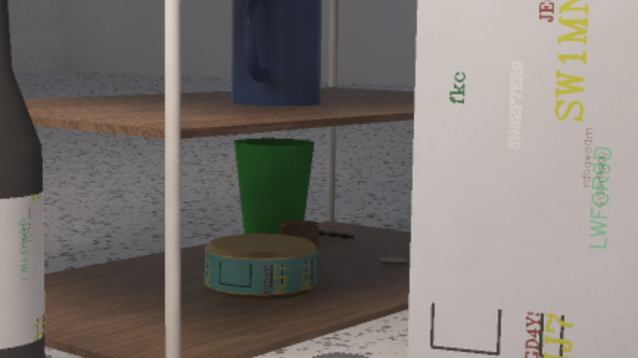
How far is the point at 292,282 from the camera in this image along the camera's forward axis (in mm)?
848

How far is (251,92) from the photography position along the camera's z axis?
2.844 feet

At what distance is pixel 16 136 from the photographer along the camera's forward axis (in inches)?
22.68

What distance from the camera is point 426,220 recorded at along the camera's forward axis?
1.818 ft

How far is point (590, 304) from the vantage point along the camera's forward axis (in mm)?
532

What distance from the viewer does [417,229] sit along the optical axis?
1.825ft

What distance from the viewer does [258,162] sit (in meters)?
1.016

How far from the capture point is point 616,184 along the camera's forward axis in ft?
1.713

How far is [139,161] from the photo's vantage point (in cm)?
176.5

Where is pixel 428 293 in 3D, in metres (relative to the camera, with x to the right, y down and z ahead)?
(0.053, 0.056, 0.558)
